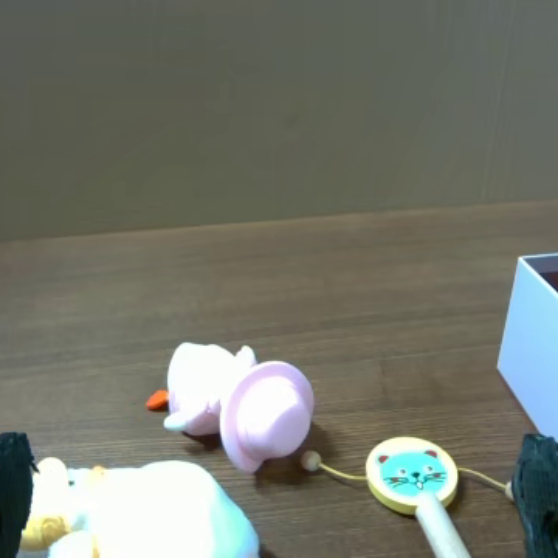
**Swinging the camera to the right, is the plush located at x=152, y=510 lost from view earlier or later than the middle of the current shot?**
earlier

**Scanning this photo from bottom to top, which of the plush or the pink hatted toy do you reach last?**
the pink hatted toy

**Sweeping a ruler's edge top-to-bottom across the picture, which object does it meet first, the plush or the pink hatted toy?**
the pink hatted toy

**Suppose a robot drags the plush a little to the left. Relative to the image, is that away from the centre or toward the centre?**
away from the centre

